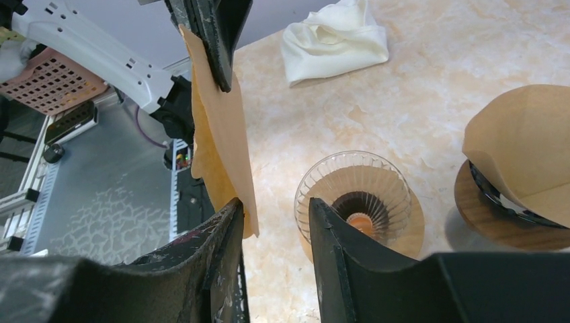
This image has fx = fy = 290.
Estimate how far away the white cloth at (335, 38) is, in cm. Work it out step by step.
Physical size: about 20.3 cm
Endpoints: (282, 53), (381, 26)
Apparent size = sqrt((381 - 282)^2 + (53 - 26)^2) = 103 px
Distance from the camera = focal length * physical size / apparent size = 290 * 20.3 / 103 = 57.2 cm
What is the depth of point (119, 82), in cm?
43.5
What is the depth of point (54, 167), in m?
0.74
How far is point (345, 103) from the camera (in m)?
0.53
